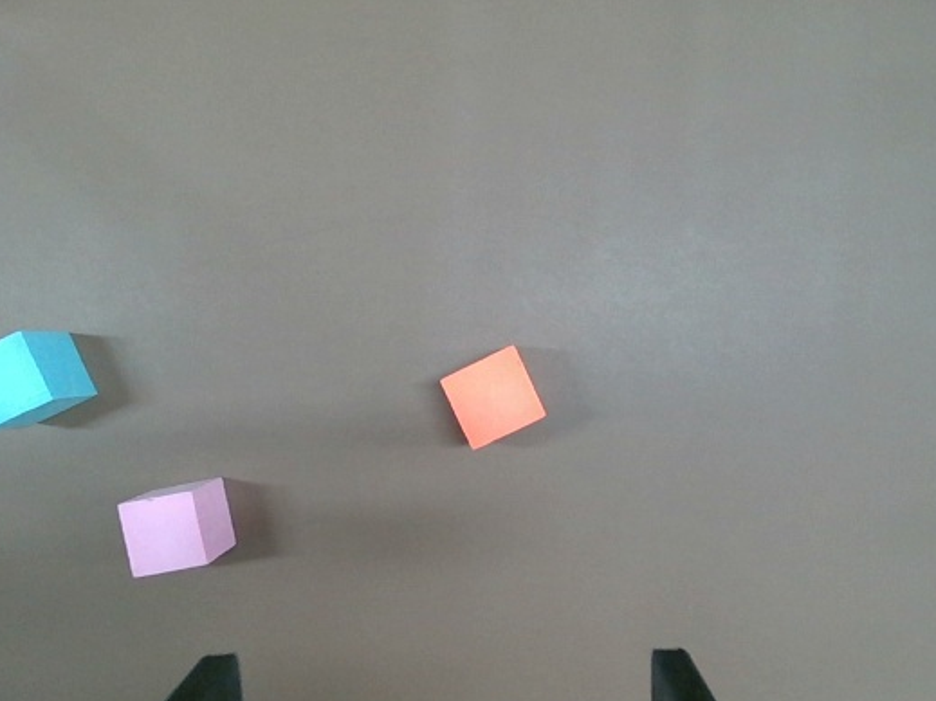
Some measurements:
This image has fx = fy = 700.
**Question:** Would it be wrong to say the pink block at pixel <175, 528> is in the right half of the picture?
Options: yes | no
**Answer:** yes

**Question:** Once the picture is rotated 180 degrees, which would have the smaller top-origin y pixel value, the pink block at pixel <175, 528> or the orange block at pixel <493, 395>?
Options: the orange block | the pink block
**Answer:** the pink block

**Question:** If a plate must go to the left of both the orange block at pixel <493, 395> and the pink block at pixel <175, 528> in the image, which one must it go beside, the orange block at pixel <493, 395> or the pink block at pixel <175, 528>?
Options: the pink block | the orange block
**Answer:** the pink block

